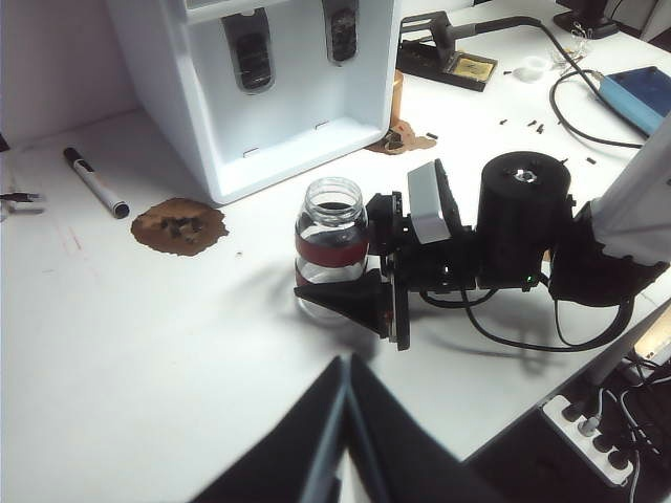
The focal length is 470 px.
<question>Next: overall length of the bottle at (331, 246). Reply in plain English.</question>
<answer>Somewhere around 8.5 centimetres.</answer>
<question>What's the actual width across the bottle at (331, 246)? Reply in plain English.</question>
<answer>Best guess: 5.5 centimetres.</answer>
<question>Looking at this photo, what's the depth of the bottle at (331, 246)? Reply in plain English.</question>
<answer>That's 36.6 centimetres.</answer>
